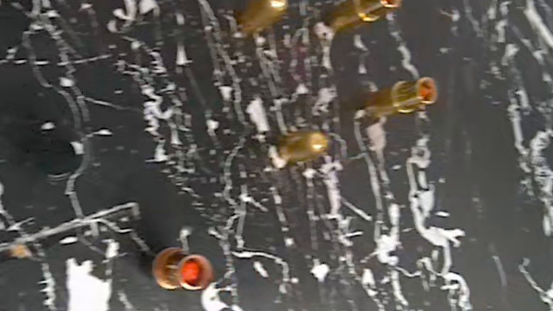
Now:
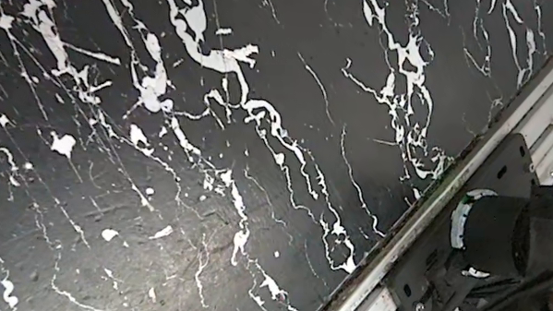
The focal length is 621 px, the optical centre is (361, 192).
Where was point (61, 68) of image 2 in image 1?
[332, 214]
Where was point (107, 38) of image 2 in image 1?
[366, 200]
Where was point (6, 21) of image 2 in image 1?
[309, 173]
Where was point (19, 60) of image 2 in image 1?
[310, 202]
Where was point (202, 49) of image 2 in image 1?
[425, 223]
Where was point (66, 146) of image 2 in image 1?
[321, 272]
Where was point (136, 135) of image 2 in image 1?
[367, 277]
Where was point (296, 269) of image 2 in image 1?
out of view
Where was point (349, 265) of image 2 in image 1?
out of view
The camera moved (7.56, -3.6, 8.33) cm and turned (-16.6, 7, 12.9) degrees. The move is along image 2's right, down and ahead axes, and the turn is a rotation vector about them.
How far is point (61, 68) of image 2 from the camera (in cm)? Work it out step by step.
In image 1: (332, 214)
Lens distortion: small, but non-square pixels can throw off triangulation
Estimated depth: about 32.1 cm
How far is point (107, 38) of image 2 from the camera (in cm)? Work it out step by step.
In image 1: (366, 200)
Lens distortion: small, but non-square pixels can throw off triangulation
Estimated depth: about 33.5 cm
